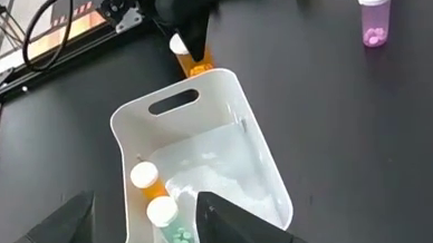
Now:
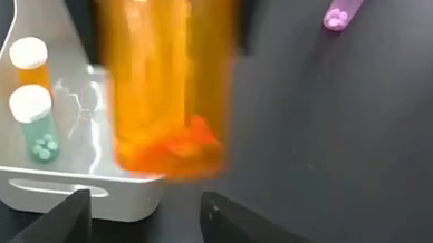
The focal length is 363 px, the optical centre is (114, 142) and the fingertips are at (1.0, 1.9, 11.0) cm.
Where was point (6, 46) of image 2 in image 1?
[126, 176]
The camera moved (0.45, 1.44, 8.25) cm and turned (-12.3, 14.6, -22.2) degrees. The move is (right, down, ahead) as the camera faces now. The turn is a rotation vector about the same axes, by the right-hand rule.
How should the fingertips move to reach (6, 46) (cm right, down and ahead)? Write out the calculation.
In image 1: (126, 176)
Lens distortion: small
Corrected for the turn = (126, 176) rotated by (12.3, -14.6, 22.2) degrees = (35, 83)
Disparity in y = 83 - 46 = 37 px
Pixels from centre = 83 - 142 = -59 px
Depth = (focal length × move down - pixels from centre × move ahead) / disparity = (363 × 1.44 - (-59) × 8.25) / 37 = (522.72 - (-486.75)) / 37 = 1009.47 / 37 = 27.3 cm
Right of the camera = (x - centre x) × depth / focal length = (6 - 114) × 27.3 / 363 = -8.1 cm
Down from the camera = (y - centre y) × depth / focal length = (46 - 142) × 27.3 / 363 = -7.2 cm
From the fingertips = (right, down, depth) - fingertips = (-8.1, -7.2, 27.3) - (1.0, 1.9, 11.0) = (-9.1, -9.1, 16.3) cm
Between the fingers? no
